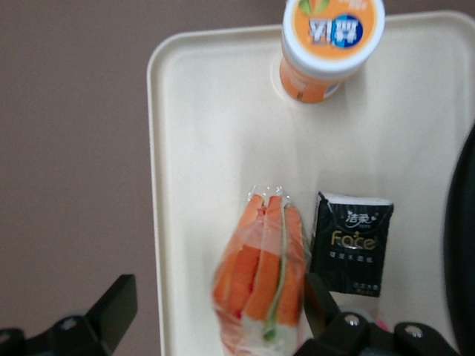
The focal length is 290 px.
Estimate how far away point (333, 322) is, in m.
0.094
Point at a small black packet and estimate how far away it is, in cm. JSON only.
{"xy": [350, 242], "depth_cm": 20.7}
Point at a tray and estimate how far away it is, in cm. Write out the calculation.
Pixel: (200, 149)
Endpoints: (152, 188), (451, 180)
Size in pixels = √((451 − 152)² + (188 − 180)²) = 299 px
Physical size ≈ 24.4 cm
Distance from the camera = focal length × physical size ÷ size in pixels = 290 × 24.4 ÷ 299 = 23.7 cm
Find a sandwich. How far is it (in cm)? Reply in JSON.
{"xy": [261, 279], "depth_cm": 14.7}
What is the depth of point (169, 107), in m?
0.245
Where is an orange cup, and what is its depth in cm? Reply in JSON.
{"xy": [324, 44], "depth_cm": 15.3}
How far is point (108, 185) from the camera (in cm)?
25.5
